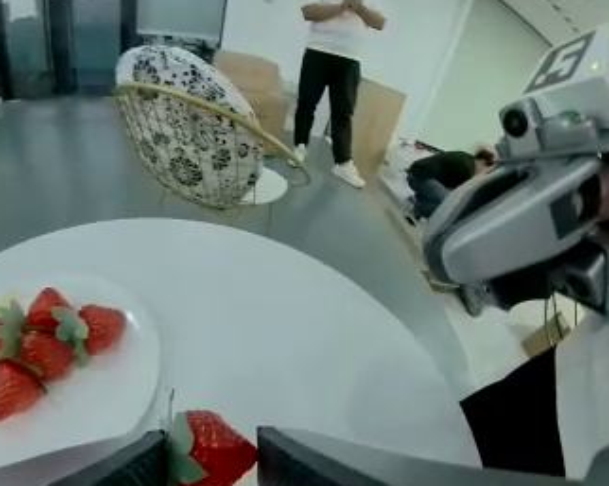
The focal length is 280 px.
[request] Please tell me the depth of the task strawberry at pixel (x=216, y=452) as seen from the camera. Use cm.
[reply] 8.5 cm.
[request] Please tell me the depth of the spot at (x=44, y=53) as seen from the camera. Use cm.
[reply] 205.8 cm.
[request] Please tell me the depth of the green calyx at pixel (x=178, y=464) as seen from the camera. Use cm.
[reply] 7.9 cm.
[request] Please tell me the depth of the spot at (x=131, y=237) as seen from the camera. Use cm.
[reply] 23.9 cm.
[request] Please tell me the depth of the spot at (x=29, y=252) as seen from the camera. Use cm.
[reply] 17.8 cm.
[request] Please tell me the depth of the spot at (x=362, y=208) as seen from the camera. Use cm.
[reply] 218.1 cm.
